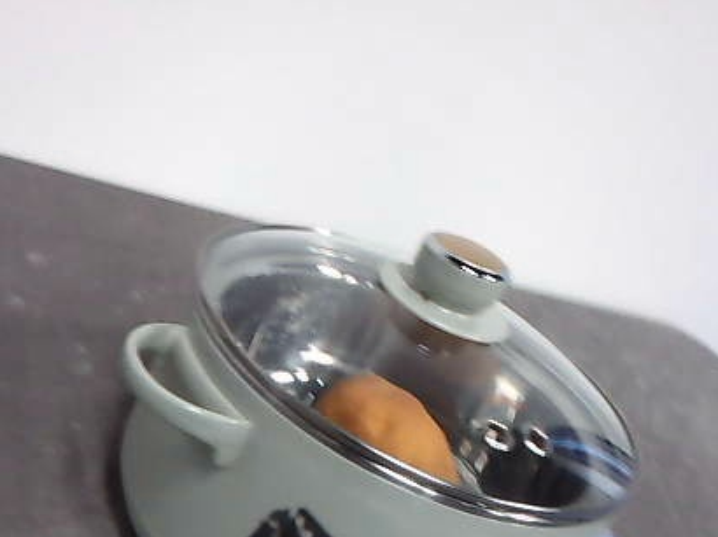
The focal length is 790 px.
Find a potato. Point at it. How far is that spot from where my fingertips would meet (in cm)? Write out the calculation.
Where the fingertips would meet: at (289, 535), depth ≈ 13.3 cm
Potato: at (382, 420), depth ≈ 40.0 cm
Forward = object depth - fingertip depth = 40.0 - 13.3 = 26.7 cm
Right of the fingertips ≈ 4.7 cm
Down from the fingertips ≈ -0.4 cm
Straight-line distance = sqrt(forward^2 + right^2 + down^2) = sqrt(26.7^2 + 4.7^2 + (-0.4)^2) = 27.1 cm
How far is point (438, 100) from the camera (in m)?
0.870
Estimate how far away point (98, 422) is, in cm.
48.4
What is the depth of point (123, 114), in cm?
78.6
